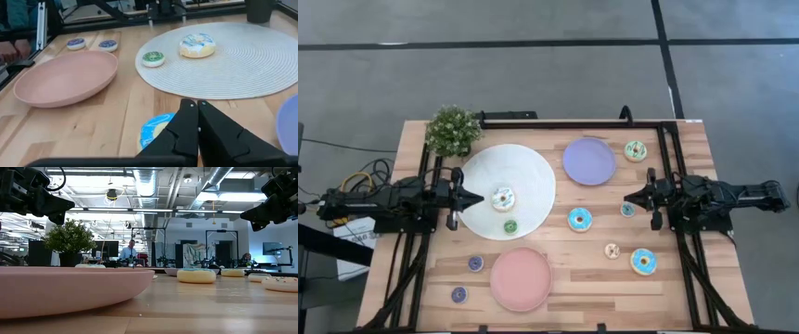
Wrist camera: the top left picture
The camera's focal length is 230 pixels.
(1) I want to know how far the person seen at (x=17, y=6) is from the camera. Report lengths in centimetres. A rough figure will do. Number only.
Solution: 76
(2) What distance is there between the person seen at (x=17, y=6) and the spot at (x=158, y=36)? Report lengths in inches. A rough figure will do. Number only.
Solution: 19
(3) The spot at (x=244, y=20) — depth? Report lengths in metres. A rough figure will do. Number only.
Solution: 0.66
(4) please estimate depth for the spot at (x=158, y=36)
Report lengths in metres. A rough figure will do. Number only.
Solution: 0.63
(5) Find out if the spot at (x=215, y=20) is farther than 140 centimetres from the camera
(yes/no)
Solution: No
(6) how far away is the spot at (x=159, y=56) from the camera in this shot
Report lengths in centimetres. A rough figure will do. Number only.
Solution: 50
